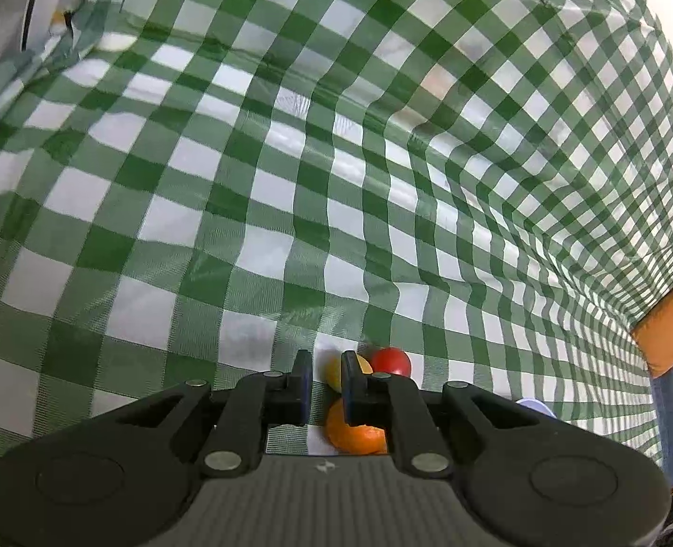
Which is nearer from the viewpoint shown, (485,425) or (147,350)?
(485,425)

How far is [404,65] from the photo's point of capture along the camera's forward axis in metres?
0.303

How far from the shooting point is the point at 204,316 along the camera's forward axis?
17.8 cm

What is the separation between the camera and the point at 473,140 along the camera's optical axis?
37.4cm

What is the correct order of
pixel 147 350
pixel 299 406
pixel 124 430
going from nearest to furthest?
pixel 124 430
pixel 299 406
pixel 147 350

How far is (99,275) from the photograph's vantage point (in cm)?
14.8

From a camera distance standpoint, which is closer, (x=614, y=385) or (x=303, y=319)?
(x=303, y=319)

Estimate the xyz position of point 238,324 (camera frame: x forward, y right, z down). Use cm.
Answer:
(18.8, -5.4, 2.8)

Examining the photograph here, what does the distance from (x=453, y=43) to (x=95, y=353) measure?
0.385 meters

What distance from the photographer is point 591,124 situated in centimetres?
35.4

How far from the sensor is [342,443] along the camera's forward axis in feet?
0.601

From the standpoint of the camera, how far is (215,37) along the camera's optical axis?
0.256 meters

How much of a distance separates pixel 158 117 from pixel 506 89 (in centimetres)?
35.2

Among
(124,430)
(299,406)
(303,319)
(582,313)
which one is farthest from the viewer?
(582,313)

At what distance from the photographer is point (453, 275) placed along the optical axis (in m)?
0.328

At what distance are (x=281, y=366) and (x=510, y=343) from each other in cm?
25.9

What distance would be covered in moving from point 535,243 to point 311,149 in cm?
39.0

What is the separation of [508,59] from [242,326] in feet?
1.203

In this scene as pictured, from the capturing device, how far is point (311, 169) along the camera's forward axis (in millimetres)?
276

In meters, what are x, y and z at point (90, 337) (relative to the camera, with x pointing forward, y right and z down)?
(0.135, -0.117, 0.031)

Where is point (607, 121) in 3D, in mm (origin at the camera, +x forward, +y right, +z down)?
(348, 383, -213)

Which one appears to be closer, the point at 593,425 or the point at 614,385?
the point at 593,425

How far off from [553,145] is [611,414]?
1.679ft
